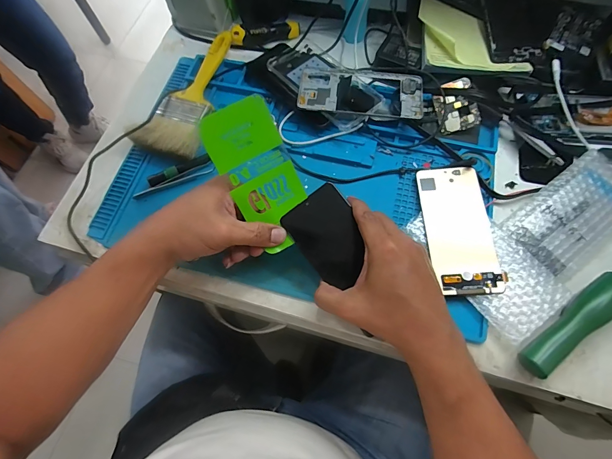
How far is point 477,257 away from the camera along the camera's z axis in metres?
0.364

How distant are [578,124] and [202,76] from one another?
1.685 ft

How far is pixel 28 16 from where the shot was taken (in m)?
0.874

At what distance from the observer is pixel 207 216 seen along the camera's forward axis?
0.308 meters

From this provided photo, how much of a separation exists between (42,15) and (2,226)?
570 mm

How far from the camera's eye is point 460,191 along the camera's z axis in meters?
0.396

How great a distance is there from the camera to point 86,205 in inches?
16.33

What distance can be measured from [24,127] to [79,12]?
675 millimetres

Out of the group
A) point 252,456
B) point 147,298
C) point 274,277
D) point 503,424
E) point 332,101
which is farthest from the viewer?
point 332,101

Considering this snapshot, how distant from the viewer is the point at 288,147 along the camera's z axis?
43.0 cm

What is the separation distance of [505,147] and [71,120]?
4.542ft

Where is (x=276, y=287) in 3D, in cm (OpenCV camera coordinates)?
(-3.5, 6.7, 37.7)

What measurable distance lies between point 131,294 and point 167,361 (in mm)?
288

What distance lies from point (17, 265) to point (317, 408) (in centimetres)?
91.2

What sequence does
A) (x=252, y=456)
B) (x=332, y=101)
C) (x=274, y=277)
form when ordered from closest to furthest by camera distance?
(x=252, y=456), (x=274, y=277), (x=332, y=101)

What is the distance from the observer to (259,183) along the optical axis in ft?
1.099

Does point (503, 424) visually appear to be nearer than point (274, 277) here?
Yes

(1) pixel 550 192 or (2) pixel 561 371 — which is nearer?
(2) pixel 561 371

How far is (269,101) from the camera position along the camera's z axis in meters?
0.466

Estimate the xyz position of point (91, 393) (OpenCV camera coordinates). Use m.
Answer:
(-0.668, 0.511, 1.010)

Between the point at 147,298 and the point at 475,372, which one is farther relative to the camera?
the point at 147,298

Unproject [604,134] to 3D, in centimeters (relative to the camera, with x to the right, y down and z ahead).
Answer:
(39.0, -12.3, 42.3)

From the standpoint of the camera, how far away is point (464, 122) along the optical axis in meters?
0.428
